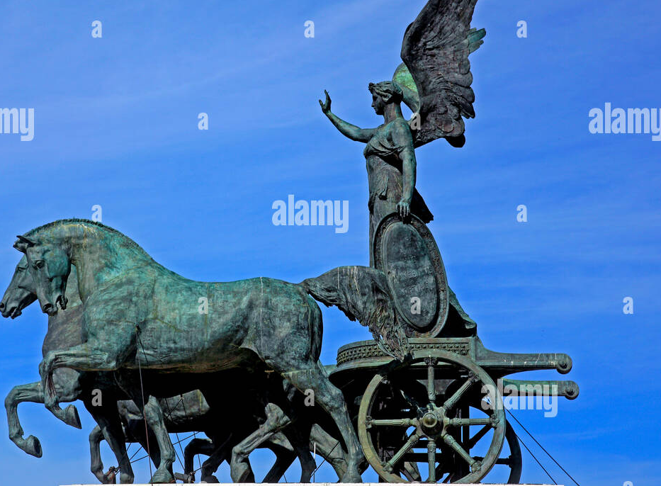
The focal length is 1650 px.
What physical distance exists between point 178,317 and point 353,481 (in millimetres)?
2410

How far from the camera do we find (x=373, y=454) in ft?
55.6

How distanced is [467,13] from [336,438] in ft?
16.5

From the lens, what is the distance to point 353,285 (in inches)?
669

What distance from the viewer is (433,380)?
17245mm

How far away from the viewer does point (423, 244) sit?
17.7m

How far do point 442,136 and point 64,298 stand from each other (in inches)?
186

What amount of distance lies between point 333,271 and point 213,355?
1556 mm

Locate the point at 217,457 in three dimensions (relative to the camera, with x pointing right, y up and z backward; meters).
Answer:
(-1.24, -2.35, -18.03)

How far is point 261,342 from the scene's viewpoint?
16553 millimetres

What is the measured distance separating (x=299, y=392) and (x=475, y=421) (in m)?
1.87

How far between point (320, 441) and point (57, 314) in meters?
3.14

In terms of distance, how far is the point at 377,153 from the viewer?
18.2 meters

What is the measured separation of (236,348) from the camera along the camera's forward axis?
54.6 ft

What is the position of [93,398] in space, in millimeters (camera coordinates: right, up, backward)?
(-2486, -1634, -17279)

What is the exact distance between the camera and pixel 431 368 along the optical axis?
17277mm

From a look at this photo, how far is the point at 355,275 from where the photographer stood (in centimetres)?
1705

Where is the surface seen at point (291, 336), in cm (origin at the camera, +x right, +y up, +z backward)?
(-39, -94, -1654)
